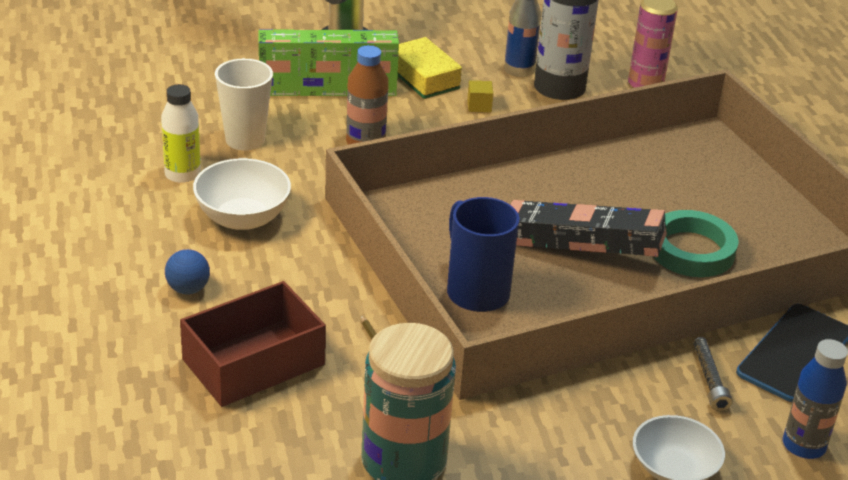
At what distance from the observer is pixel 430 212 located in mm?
1855

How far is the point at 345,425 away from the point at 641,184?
59.8 centimetres

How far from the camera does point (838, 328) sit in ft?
5.604

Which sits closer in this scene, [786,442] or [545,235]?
[786,442]

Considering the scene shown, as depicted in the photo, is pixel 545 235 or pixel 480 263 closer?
pixel 480 263

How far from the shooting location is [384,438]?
143.7 cm

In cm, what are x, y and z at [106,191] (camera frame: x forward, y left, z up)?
(185.7, 40.3, 6.2)

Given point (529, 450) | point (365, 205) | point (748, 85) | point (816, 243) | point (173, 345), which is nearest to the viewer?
point (529, 450)

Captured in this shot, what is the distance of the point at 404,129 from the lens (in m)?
2.011

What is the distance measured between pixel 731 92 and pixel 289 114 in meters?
0.614

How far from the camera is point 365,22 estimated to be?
2246 millimetres

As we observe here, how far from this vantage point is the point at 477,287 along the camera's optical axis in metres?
1.682

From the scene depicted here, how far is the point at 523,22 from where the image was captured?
82.17 inches

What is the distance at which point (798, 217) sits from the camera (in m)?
1.892

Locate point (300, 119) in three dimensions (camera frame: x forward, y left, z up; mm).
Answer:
(2017, 170, 166)

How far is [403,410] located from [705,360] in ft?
1.327

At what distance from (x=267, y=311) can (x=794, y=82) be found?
0.950 metres
